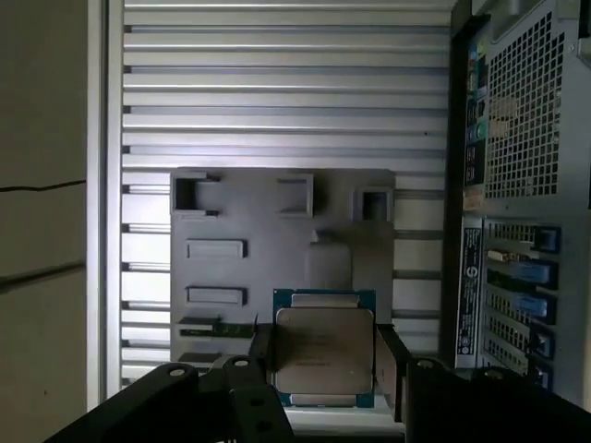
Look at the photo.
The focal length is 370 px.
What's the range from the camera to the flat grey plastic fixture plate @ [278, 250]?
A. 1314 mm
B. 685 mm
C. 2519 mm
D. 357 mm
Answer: D
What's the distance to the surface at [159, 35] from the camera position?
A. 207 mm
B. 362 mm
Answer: B
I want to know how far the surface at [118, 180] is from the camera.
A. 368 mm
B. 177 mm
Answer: A
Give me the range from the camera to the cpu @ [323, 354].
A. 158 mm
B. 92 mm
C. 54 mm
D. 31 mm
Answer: A
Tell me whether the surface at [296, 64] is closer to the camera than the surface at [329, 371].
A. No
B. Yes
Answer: A
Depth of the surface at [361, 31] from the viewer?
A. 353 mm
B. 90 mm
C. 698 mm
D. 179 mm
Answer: A
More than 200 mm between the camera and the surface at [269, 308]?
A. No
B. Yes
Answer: B
